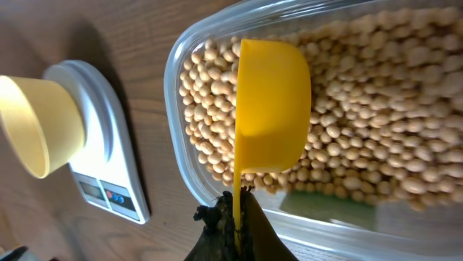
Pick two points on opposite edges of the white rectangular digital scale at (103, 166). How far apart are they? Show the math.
Real size ≈ 22.0 cm
Opposite edges: (73, 60), (119, 215)
Size in pixels = √((119 − 73)² + (215 − 60)²) = 162 px
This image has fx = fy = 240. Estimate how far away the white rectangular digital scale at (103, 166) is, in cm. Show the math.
Distance from the camera = focal length × real size ÷ size in pixels = 240 × 22.0 ÷ 162 = 32.6 cm
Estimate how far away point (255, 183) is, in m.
0.148
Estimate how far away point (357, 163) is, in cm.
11.8
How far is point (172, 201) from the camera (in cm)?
29.0
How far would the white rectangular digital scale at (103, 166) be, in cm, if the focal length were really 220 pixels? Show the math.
Distance from the camera = focal length × real size ÷ size in pixels = 220 × 22.0 ÷ 162 = 29.9 cm
